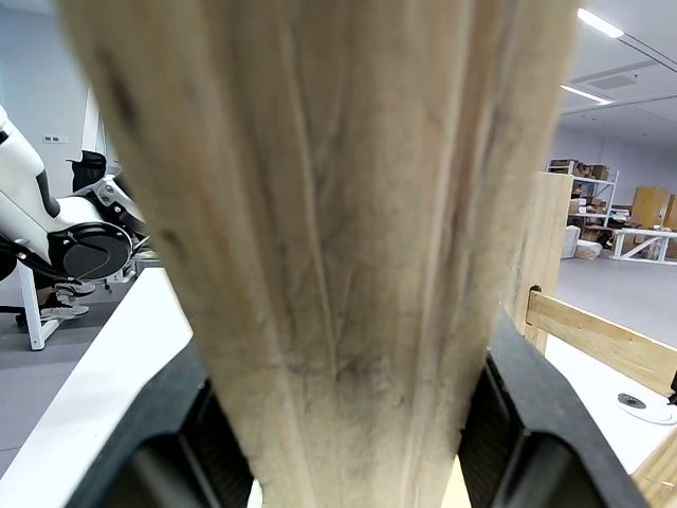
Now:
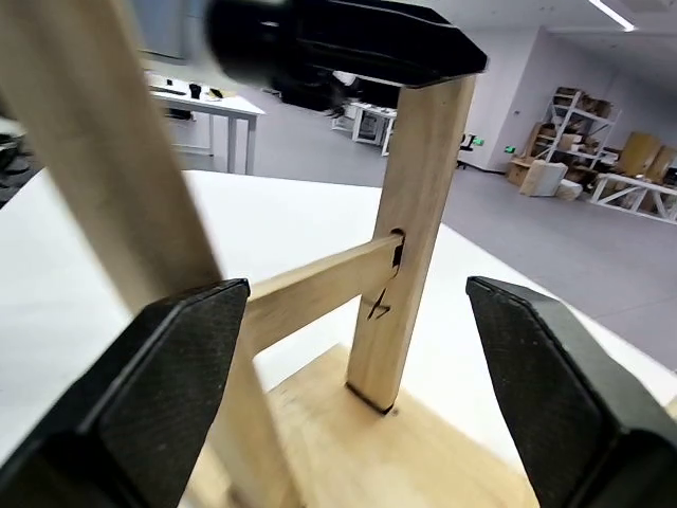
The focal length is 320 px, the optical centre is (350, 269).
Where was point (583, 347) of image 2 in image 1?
on the gripper
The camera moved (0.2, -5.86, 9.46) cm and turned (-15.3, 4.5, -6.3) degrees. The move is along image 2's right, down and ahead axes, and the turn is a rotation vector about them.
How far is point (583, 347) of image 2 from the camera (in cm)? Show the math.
Match in image 1: it moves with the camera, so can't triangulate
Depth by eye ≈ 5.9 cm
